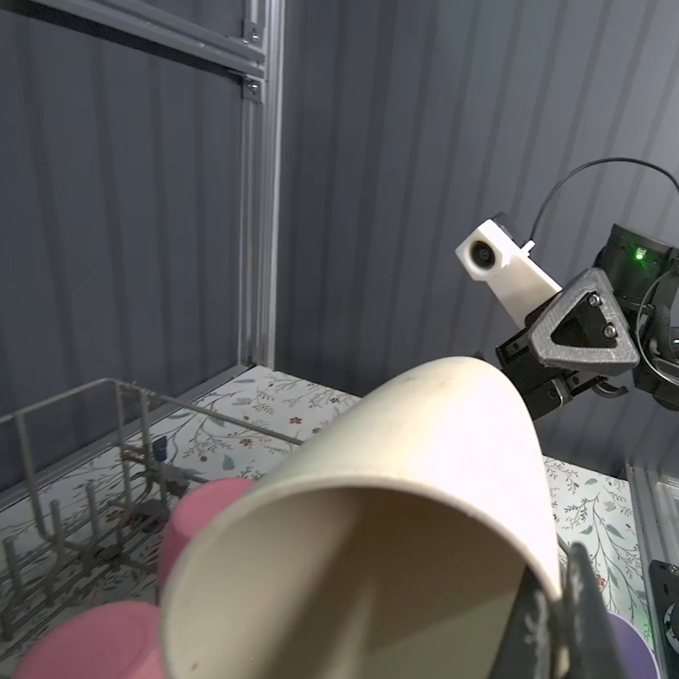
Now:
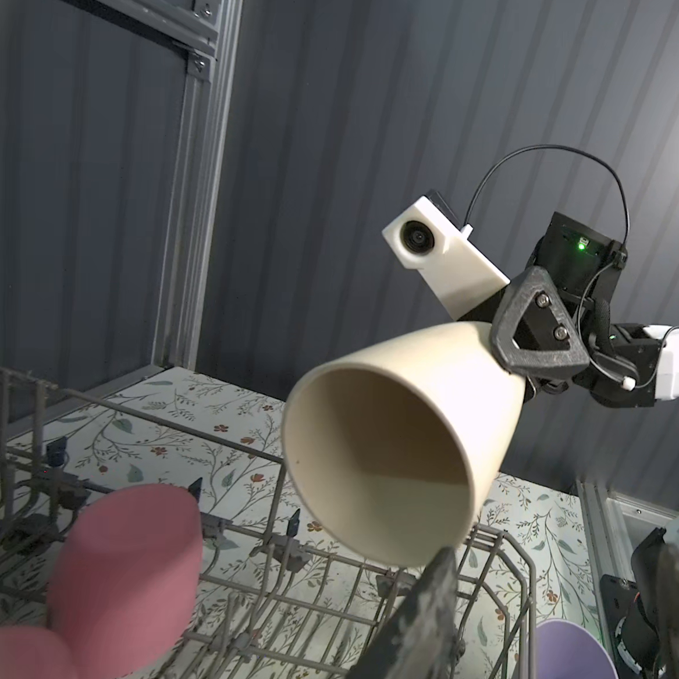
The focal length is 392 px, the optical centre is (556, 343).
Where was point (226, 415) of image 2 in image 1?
[299, 408]
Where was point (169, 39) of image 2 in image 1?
[224, 69]
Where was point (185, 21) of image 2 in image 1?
[236, 49]
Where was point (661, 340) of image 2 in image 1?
moved
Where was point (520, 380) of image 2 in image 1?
moved
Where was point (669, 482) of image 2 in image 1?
out of view
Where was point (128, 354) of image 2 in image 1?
[219, 355]
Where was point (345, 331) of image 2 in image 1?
[397, 326]
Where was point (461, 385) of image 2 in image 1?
moved
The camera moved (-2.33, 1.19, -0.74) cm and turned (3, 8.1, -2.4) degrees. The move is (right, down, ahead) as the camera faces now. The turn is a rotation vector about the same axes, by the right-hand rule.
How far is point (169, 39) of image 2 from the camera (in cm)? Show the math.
Same point in image 1: (224, 69)
Lens distortion: small, but non-square pixels can throw off triangulation
Estimated depth ≈ 48.6 cm
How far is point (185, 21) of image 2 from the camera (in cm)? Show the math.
Same point in image 1: (236, 49)
Lens distortion: small, but non-square pixels can throw off triangulation
Estimated depth ≈ 48.0 cm
